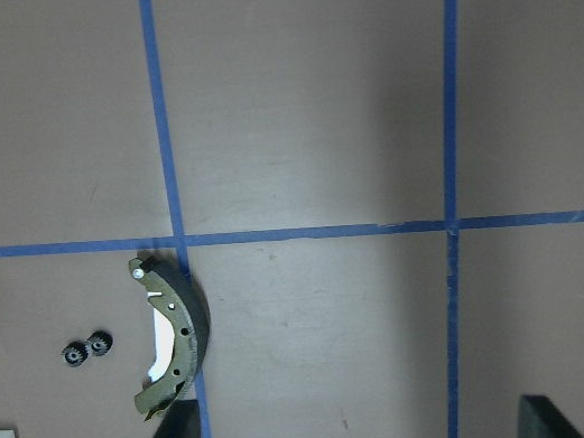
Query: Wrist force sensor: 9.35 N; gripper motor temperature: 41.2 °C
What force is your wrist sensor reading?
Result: My wrist force sensor is reading 9.35 N.
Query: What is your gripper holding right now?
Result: Nothing
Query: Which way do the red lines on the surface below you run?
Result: The lines are blue, not red, and they cross each other in a grid.
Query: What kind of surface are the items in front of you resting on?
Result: A flat, plain greyish surface
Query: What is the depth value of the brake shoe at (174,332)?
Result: 46.3cm from the camera.
